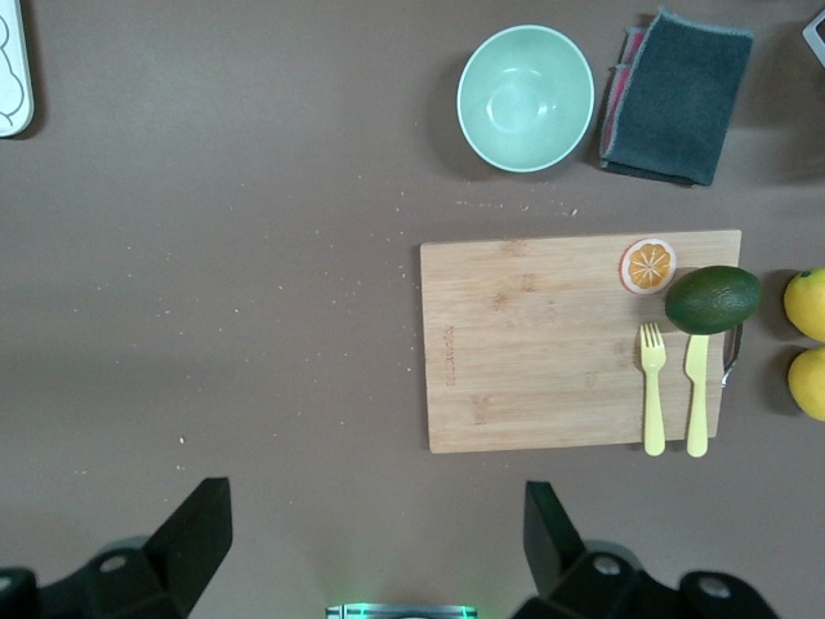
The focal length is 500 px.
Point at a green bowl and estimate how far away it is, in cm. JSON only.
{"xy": [525, 87], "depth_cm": 46.3}
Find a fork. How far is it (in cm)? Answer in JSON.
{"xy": [654, 355], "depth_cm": 52.3}
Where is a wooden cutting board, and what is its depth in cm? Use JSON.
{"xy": [531, 319], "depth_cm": 52.3}
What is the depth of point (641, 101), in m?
0.464
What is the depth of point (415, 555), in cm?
61.8
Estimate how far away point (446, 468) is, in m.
0.585
